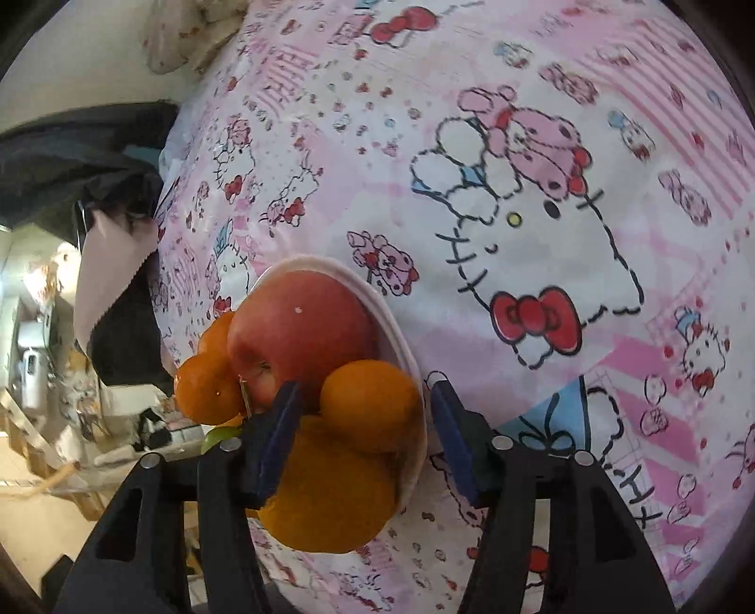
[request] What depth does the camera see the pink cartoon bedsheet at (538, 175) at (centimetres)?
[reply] 10.4 centimetres.
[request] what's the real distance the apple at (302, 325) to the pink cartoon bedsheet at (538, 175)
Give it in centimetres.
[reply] 13.0 centimetres.
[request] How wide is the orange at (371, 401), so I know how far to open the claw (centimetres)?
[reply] 4.3 centimetres.
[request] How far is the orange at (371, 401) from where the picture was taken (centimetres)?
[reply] 11.1 centimetres.
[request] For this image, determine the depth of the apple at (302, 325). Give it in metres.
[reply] 0.132 metres.
